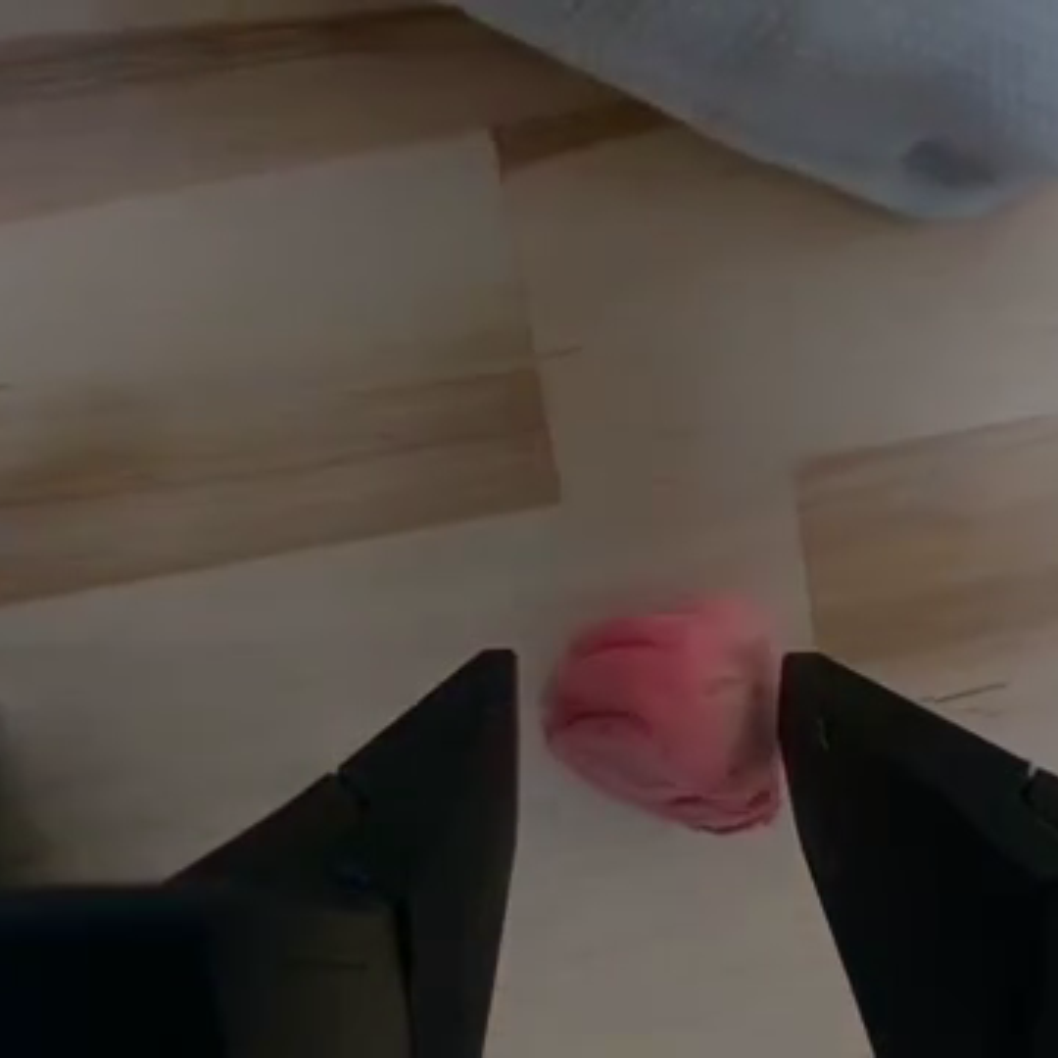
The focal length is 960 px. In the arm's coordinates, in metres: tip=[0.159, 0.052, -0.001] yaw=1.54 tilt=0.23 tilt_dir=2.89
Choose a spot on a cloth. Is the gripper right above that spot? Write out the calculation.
Cloth: pixel (659, 703)
Spot straight below the gripper: (653, 703)
Gap right in the image: about 0.001 m
Gap up in the image: about 0.000 m
Image right, in the arm's axes = (cos(yaw), sin(yaw)) = (cos(1.54), sin(1.54)) = (0.031, 1.000)
Image up, in the arm's axes = (-sin(yaw), cos(yaw)) = (-1.000, 0.031)
Move = gap right * image right + gap up * image up = 0.001 * (0.031, 1.000) + 0.000 * (-1.000, 0.031) = (0.000, 0.001) m
New position = tip + move = (0.159, 0.052) + (0.000, 0.001) = (0.159, 0.053) m
Length of the move = sqrt(0.000^2 + 0.001^2) = 0.001 m
Lined up (within 0.02 m)? 0.001 < 0.02, so yes
